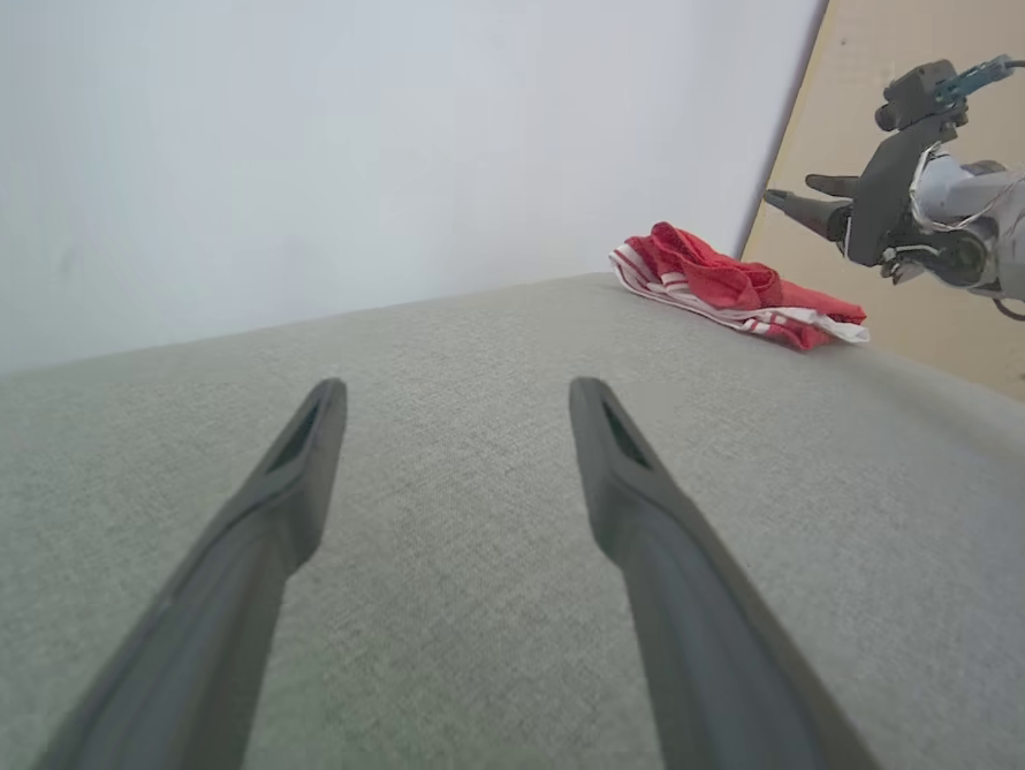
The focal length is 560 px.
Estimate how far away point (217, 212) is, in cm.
43.5
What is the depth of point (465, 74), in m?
0.531
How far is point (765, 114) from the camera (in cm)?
86.1
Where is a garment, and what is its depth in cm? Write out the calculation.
Position in the image: (729, 286)
Edge pixels: (621, 245), (850, 342)
Span in the image = sqrt((850 - 621)^2 + (342 - 245)^2) = 249 px
True span: about 19.9 cm
Depth = focal length * true span / span in the image = 560 * 19.9 / 249 = 44.8 cm
